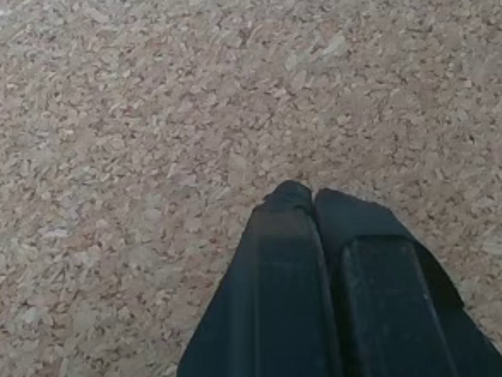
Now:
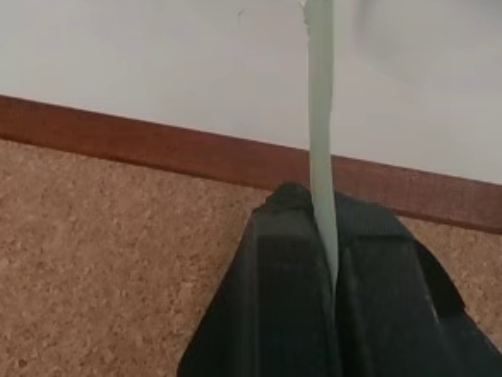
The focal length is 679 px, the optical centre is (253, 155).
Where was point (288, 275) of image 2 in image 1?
on the gripper
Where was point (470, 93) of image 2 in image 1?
out of view
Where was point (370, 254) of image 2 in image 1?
on the gripper
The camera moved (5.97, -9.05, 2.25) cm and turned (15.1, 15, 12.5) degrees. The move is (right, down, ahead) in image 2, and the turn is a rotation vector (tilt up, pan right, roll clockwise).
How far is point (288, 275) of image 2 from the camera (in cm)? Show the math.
In image 1: it moves with the camera, so can't triangulate
Depth by eye ≈ 6.9 cm
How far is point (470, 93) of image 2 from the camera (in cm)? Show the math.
In image 1: out of view, so can't triangulate
Depth by eye ≈ 26.8 cm
